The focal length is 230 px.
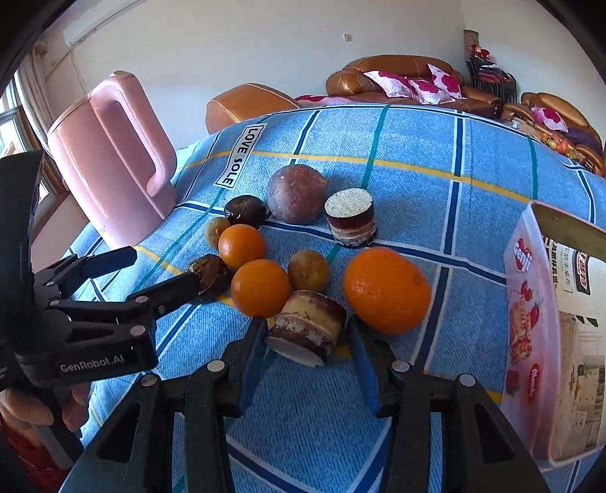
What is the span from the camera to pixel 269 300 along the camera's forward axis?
12.6cm

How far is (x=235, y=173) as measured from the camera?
0.833ft

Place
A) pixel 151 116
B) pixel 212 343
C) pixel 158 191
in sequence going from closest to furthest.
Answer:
pixel 212 343 → pixel 151 116 → pixel 158 191

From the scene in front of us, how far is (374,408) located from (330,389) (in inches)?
1.90

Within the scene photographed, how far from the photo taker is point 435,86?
1563 mm

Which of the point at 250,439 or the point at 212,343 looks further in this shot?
the point at 212,343

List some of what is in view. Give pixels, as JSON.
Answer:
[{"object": "open pink Genji snack box", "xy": [549, 322]}]

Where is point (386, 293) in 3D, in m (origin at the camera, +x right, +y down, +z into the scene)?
(0.036, 0.014, 0.097)

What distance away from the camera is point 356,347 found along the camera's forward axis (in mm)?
94

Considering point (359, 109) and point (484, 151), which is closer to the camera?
point (484, 151)

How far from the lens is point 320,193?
0.17 m

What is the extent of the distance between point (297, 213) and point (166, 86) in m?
2.17

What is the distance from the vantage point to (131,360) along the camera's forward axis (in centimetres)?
7.3

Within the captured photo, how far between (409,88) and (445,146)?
2.06 m

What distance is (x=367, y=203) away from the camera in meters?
0.15

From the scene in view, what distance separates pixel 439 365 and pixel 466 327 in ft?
0.09

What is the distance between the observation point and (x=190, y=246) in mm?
207

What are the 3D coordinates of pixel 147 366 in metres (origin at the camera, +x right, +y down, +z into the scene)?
(-0.070, 0.047, 0.078)
